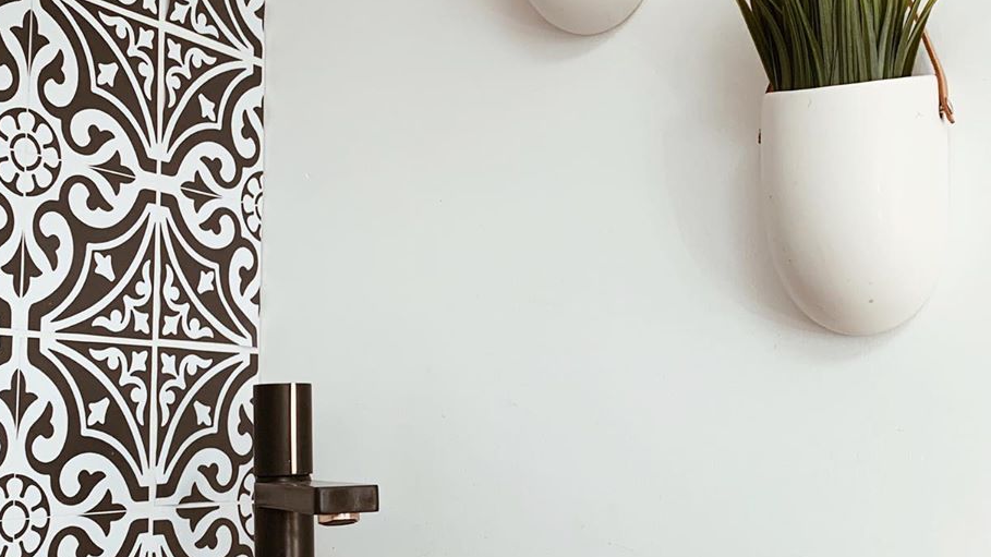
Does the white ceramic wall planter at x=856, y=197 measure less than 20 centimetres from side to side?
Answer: yes
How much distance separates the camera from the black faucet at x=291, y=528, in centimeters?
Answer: 115.5 centimetres
